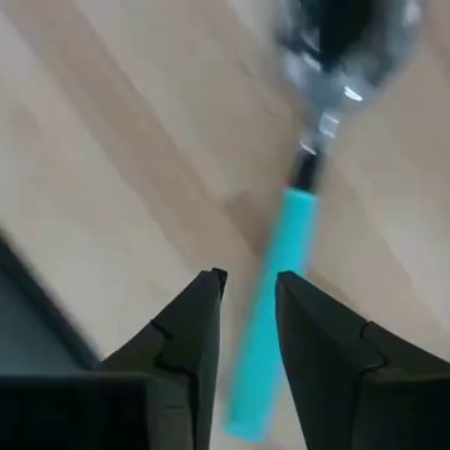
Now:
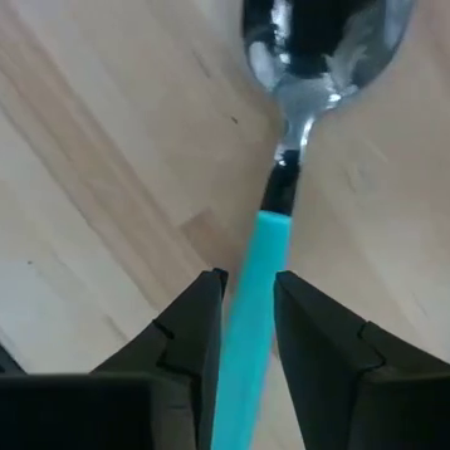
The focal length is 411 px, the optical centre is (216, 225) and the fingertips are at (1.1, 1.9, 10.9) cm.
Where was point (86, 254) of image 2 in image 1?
[139, 229]
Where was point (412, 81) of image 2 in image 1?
[421, 81]
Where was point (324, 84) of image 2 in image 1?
[348, 85]
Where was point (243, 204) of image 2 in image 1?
[275, 185]
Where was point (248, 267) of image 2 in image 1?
[275, 242]
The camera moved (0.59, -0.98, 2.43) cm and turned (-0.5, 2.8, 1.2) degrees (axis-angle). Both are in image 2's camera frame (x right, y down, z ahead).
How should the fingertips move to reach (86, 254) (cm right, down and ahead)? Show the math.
Match in image 1: (139, 229)
Lens distortion: small
Corrected for the turn = (139, 229) rotated by (0.5, -2.8, -1.2) degrees = (118, 227)
Disparity in x = 118 − 86 = 32 px
Pixels from centre = 118 − 216 = -98 px
Depth = (focal length × move right − pixels from centre × move ahead) / disparity = (411 × 0.59 − (-98) × 2.43) / 32 = (242.49 − (-238.14)) / 32 = 480.63 / 32 = 15.0 cm
Right of the camera = (x − centre x) × depth / focal length = (86 − 216) × 15.0 / 411 = -4.7 cm
Down from the camera = (y − centre y) × depth / focal length = (254 − 225) × 15.0 / 411 = 1.1 cm
From the fingertips = (right, down, depth) − fingertips = (-4.7, 1.1, 15.0) − (1.1, 1.9, 10.9) = (-5.8, -0.8, 4.1) cm
Between the fingers? no
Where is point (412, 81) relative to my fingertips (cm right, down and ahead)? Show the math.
Match in image 1: (421, 81)
Lens distortion: small
Corrected for the turn = (421, 81) rotated by (0.5, -2.8, -1.2) degrees = (394, 76)
Disparity in x = 394 − 412 = -18 px
Pixels from centre = 394 − 216 = 178 px
Depth = (focal length × move right − pixels from centre × move ahead) / disparity = (411 × 0.59 − 178 × 2.43) / (-18) = (242.49 − 432.54) / (-18) = -190.05 / (-18) = 10.6 cm
Right of the camera = (x − centre x) × depth / focal length = (412 − 216) × 10.6 / 411 = 5.1 cm
Down from the camera = (y − centre y) × depth / focal length = (81 − 225) × 10.6 / 411 = -3.7 cm
From the fingertips = (right, down, depth) − fingertips = (5.1, -3.7, 10.6) − (1.1, 1.9, 10.9) = (4.0, -5.6, -0.3) cm
Between the fingers? no
